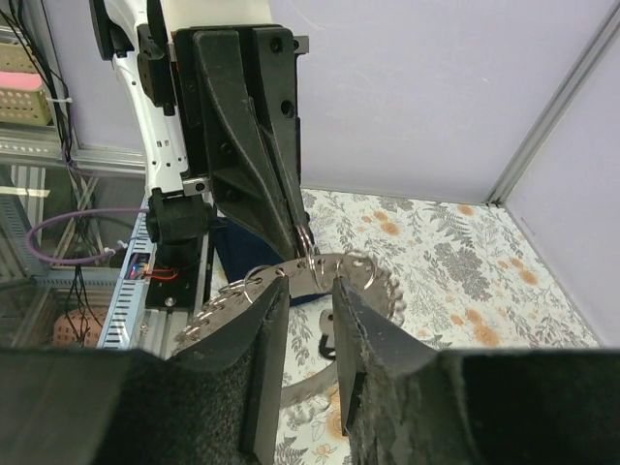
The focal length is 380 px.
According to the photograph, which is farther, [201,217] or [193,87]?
[201,217]

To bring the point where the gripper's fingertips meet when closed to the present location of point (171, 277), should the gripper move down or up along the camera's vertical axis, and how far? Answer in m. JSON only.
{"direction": "down", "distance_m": 0.045}

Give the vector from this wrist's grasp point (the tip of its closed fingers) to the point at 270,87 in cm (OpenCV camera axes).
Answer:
(-2.2, -9.7, 5.0)

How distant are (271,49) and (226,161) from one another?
66mm

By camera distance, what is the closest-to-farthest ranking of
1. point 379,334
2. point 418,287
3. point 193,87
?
point 379,334
point 193,87
point 418,287

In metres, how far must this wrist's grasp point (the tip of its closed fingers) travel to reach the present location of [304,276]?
0.038

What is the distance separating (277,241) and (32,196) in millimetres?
766

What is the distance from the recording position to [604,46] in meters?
0.737

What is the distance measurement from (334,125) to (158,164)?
433 mm

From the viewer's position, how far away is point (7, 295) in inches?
23.88

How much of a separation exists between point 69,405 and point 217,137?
7.80 inches

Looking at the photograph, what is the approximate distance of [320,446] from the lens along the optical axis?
1.541 feet

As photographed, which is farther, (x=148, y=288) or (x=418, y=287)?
(x=418, y=287)

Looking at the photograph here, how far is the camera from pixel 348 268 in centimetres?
19.4

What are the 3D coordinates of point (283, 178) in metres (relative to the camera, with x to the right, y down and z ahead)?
(-0.016, -0.030, 0.196)

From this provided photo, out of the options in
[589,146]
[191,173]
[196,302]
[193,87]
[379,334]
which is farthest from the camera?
[589,146]

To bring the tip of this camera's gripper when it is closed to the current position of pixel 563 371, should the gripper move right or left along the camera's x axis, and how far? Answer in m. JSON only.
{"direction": "right", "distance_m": 0.023}

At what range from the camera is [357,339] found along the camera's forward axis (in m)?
0.085

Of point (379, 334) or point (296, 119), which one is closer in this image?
point (379, 334)

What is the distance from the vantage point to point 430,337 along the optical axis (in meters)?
0.623

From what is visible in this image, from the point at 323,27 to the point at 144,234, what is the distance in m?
0.490

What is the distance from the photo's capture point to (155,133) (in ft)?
1.653

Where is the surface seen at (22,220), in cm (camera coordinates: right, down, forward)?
(-54.6, -3.1, 70.4)

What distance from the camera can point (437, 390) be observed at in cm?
3.7

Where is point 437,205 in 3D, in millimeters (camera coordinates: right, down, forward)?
(296, -74, 906)

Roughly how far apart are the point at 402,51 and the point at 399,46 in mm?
13

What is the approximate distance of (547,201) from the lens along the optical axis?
2.820 ft
